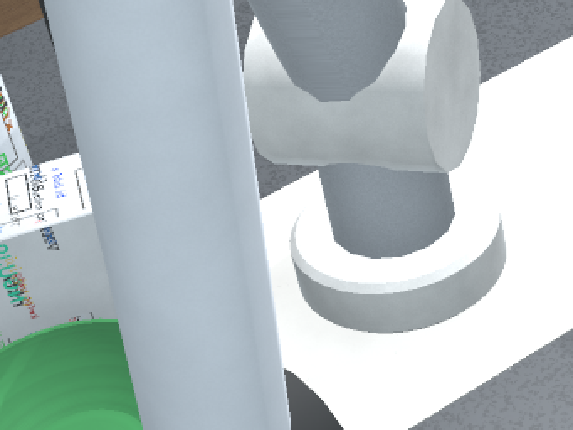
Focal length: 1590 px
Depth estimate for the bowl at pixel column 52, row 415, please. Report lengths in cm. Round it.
The bowl at pixel column 52, row 415 sits about 85 cm away.
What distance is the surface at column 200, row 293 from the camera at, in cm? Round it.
It's roughly 47 cm from the lens.
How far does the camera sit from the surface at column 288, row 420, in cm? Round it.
Approximately 54 cm.
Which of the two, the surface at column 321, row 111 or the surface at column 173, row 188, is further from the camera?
That's the surface at column 321, row 111.
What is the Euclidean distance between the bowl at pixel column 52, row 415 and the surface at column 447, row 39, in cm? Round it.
Close to 29 cm.
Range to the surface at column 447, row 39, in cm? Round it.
I'd estimate 80 cm.
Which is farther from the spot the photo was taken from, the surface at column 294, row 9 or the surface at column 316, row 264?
The surface at column 316, row 264, it's more distant.
